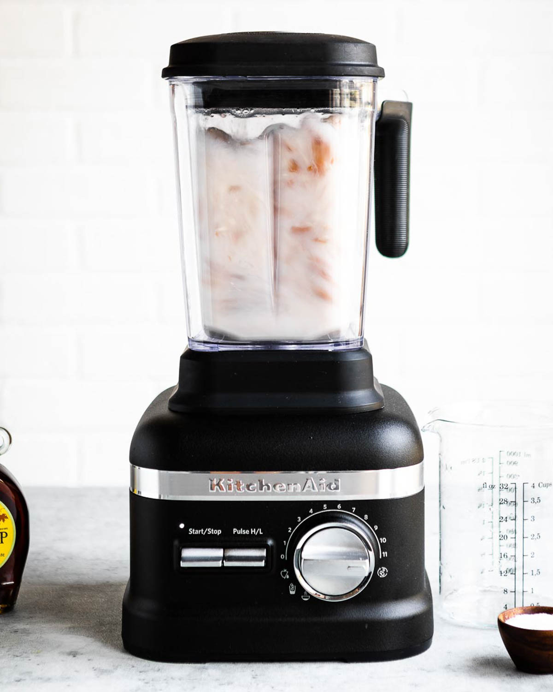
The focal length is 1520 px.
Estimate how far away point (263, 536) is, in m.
1.049
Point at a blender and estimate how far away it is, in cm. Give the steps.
Pixel: (282, 371)
Edge pixels: (272, 657), (287, 37)
Apparent span = √((287 − 272)² + (657 − 37)²) = 620 px
Actual span ≈ 43.1 cm
Depth = focal length × actual span / apparent span = 1520 × 43.1 / 620 = 105.7 cm
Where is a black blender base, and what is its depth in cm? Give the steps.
Pixel: (289, 657)
Edge pixels: (133, 655), (430, 645)
Apparent span = √((430 − 133)² + (655 − 645)²) = 297 px
Actual span ≈ 20.7 cm
Depth = focal length × actual span / apparent span = 1520 × 20.7 / 297 = 105.9 cm
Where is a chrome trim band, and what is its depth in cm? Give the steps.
Pixel: (278, 484)
Edge pixels: (131, 484), (423, 484)
Apparent span = 423 − 131 = 292 px
Actual span ≈ 20.1 cm
Depth = focal length × actual span / apparent span = 1520 × 20.1 / 292 = 104.6 cm
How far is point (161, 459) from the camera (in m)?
1.048
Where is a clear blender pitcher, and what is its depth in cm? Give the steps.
Pixel: (282, 187)
Edge pixels: (282, 35), (282, 345)
Apparent span = 345 − 35 = 310 px
Actual span ≈ 21.9 cm
Depth = focal length × actual span / apparent span = 1520 × 21.9 / 310 = 107.4 cm
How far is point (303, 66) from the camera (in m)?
1.040
